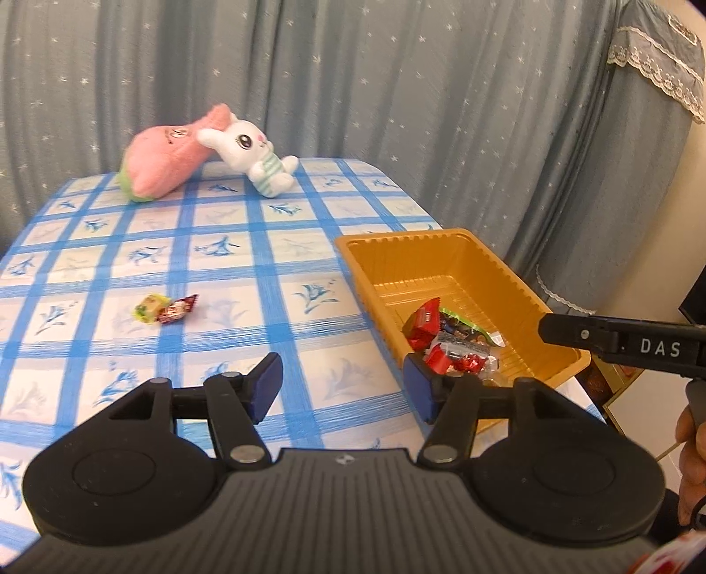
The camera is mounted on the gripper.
- Give a pixel on the gold plastic tray, and its distance along the optical axis in millimetres.
- x=468, y=256, 441 mm
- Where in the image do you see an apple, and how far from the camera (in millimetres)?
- This image doesn't seem to have an apple in it.
- What depth does the camera see the pink plush at? Give it in millimetres.
- 462 mm
- Point to the white rabbit plush, then give the depth in millimetres.
- x=251, y=152, 504 mm
